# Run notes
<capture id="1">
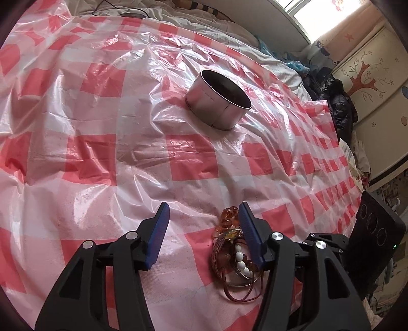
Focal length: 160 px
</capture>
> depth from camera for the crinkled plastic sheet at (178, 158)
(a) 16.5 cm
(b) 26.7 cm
(a)
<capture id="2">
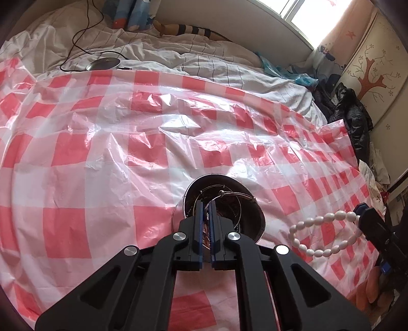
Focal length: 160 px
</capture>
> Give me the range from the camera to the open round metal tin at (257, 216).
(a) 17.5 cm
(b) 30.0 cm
(a)
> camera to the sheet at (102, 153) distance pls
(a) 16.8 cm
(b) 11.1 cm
(a)
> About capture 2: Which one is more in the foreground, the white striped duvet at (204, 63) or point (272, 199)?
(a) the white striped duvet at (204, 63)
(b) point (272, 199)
(b)
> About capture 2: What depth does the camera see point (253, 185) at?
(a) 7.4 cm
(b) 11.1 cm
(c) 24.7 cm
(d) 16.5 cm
(c)
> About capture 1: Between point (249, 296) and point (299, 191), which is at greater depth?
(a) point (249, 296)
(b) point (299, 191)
(b)
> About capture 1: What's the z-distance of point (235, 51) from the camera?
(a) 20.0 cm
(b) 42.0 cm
(b)
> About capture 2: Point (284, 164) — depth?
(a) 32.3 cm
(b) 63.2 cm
(a)
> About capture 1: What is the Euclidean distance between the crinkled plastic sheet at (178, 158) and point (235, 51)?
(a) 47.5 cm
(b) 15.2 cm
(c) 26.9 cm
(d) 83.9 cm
(a)
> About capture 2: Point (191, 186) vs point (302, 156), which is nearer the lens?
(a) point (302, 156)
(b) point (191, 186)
(b)
